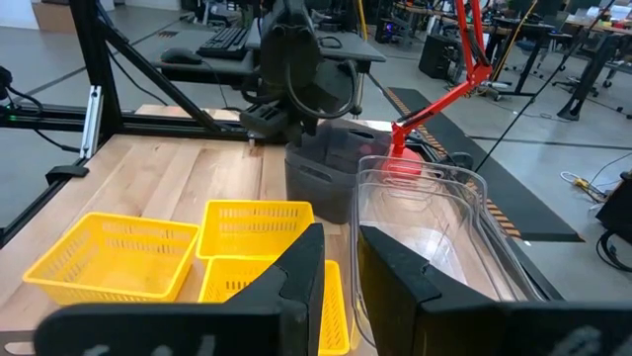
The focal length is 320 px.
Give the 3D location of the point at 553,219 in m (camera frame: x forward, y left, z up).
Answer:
(2.061, -1.564, -0.254)

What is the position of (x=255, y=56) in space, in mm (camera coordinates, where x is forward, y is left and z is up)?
(1085, 198, 418)

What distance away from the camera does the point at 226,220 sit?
1.562 ft

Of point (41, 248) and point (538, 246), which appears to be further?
point (538, 246)

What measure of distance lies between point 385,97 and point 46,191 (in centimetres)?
351.7

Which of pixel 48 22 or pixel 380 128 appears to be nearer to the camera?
pixel 380 128

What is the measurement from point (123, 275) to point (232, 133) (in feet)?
1.328

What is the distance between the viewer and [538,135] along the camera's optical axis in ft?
10.465

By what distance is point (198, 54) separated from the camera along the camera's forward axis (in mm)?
1036

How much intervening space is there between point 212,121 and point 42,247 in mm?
400

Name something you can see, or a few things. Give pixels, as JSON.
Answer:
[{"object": "clear baskets", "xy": [415, 227]}]

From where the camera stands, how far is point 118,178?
22.43 inches

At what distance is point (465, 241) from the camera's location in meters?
0.457

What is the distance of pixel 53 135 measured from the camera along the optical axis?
0.693m

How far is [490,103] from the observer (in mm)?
4019

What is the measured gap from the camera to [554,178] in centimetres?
253.4

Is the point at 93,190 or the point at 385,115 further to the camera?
the point at 385,115

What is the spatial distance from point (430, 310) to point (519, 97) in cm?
516.4
